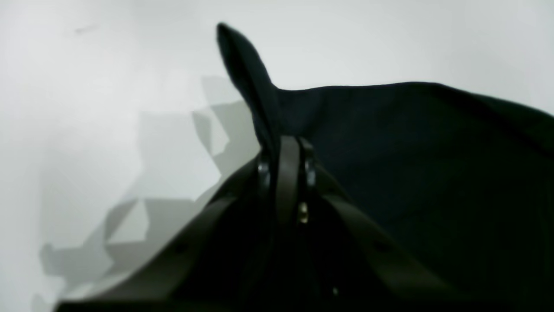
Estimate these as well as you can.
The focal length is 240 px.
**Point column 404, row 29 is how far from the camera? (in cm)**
The depth of point column 404, row 29 is 20.0 centimeters.

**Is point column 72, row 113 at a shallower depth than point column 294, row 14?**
yes

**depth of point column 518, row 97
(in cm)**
From the lens, point column 518, row 97 is about 20.7 centimeters away.

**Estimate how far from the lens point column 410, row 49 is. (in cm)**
Measured from the camera, point column 410, row 49 is 19.6 centimeters away.

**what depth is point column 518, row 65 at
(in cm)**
In this image, the depth of point column 518, row 65 is roughly 21.6 centimeters.

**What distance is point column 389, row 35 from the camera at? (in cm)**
Point column 389, row 35 appears at a camera distance of 19.6 centimeters.

